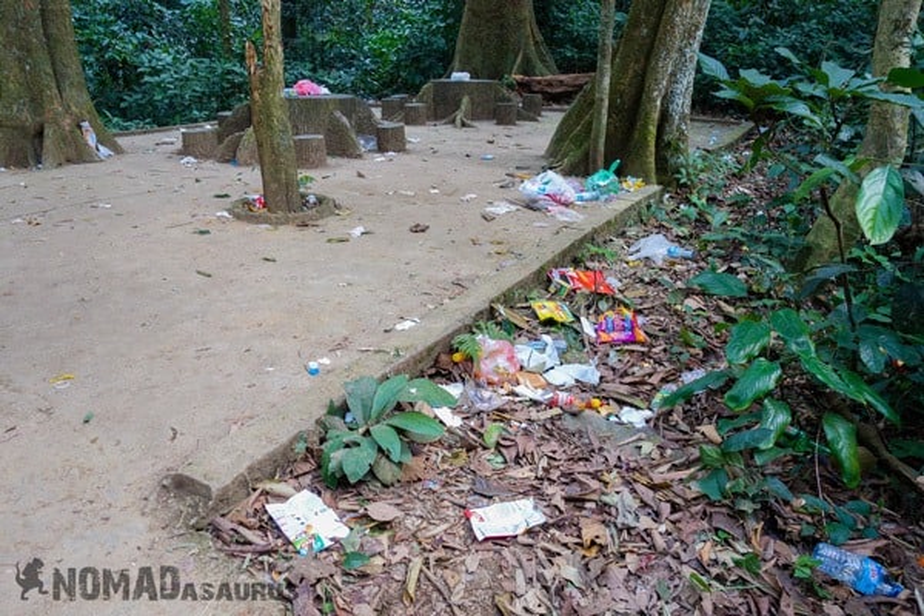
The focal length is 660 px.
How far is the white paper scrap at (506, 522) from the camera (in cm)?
225.4
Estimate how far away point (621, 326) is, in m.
3.764
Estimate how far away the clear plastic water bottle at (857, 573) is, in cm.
212.9
